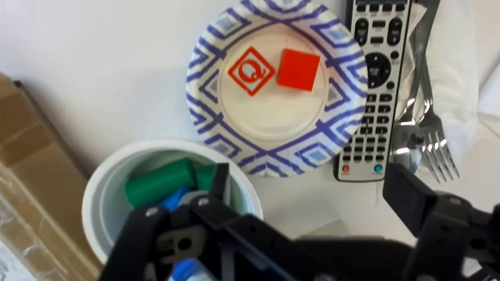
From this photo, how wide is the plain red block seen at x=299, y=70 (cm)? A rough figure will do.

Something like 3 cm.

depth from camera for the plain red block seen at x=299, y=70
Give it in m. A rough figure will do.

It's roughly 0.25 m from the lens.

